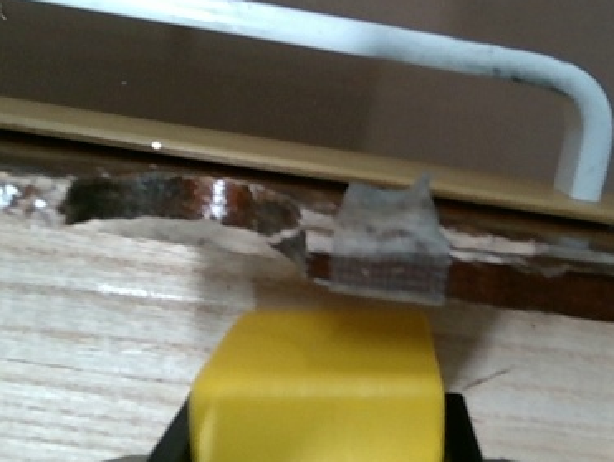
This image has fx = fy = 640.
The block at 316,451 is how far from the camera?
(1) 238 millimeters
(2) 130 millimeters
2
how far away is the handle at 239,17 from the camera in this shot
(1) 87 millimeters
(2) 136 millimeters
2
Pick the nearer of the spot at 179,348 and the spot at 419,219.
(1) the spot at 179,348
(2) the spot at 419,219
2
i need the depth for the spot at 371,189
(1) 183 millimeters
(2) 129 millimeters
2
Of the spot at 474,383 and the spot at 212,216, which is a longer way from the camera?
(1) the spot at 474,383
(2) the spot at 212,216
1
Distance of the block at 316,451 relative to the spot at 179,348?
(1) 73 millimeters
(2) 37 millimeters
1
Give me the range from the camera to the spot at 75,394.
(1) 547 millimeters
(2) 908 millimeters
(3) 198 millimeters
(4) 329 millimeters
3
